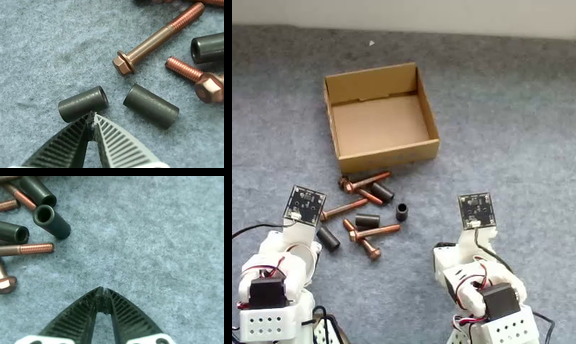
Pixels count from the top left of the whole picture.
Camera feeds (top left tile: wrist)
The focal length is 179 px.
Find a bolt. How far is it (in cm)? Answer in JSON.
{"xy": [159, 37], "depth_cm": 12.6}
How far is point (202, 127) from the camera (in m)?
0.125
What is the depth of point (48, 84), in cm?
15.2
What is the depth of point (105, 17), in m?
0.147
